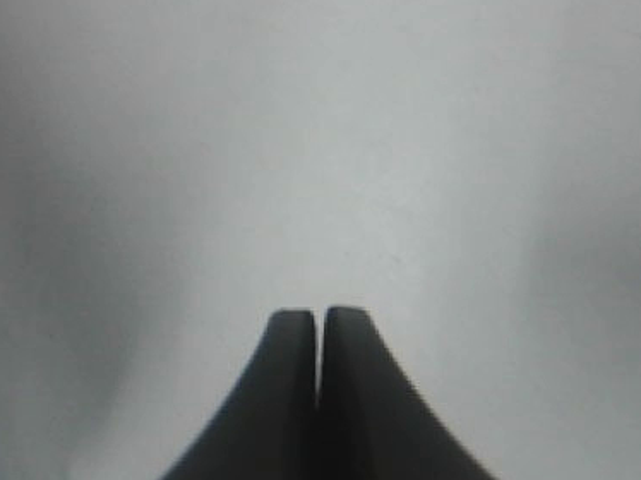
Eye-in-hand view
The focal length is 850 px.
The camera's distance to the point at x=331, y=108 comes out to 0.225 meters.
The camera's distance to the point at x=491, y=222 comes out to 0.212 meters.
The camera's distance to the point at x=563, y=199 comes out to 0.205 meters.
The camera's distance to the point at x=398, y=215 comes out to 0.221 meters.
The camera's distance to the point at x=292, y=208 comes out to 0.232 meters.
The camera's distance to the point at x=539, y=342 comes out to 0.210 meters.
